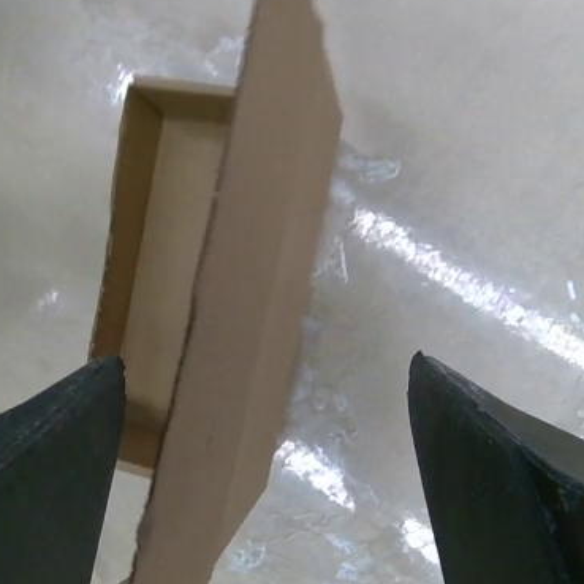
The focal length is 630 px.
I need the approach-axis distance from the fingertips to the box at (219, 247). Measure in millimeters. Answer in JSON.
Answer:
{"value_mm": 24}
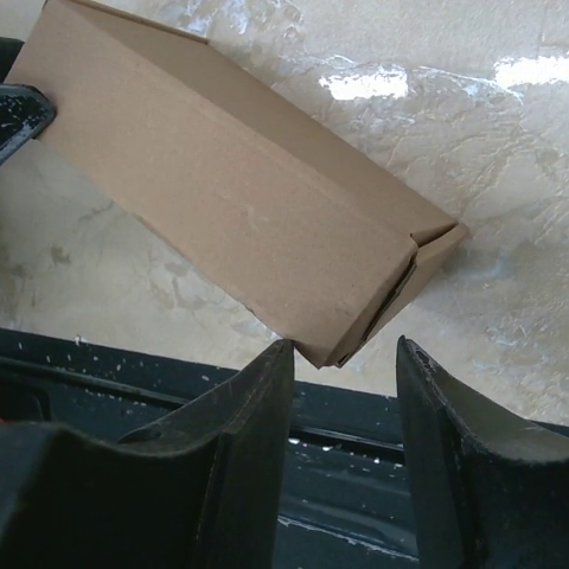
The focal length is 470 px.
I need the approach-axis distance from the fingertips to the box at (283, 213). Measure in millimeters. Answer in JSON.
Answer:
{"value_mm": 34}
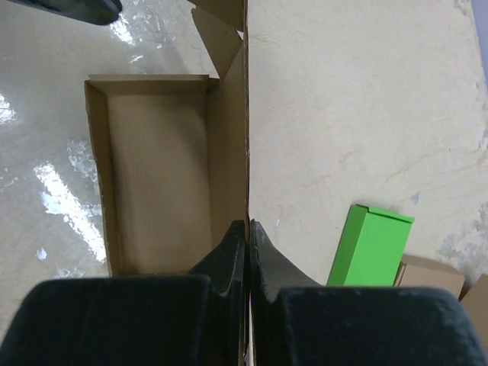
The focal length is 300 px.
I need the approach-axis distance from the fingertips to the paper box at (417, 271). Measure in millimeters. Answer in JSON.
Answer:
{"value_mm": 90}
